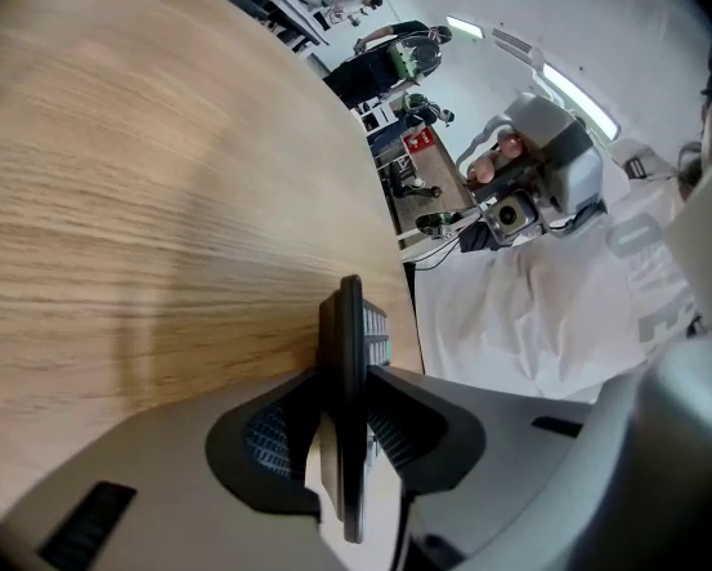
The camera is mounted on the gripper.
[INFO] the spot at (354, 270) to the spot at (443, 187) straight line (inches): 150.3
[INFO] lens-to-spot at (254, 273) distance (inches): 4.6
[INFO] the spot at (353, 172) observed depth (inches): 12.4
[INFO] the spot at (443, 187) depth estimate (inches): 126.2
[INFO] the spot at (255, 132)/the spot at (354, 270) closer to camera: spot at (255, 132)
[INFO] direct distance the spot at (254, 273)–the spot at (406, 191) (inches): 145.2
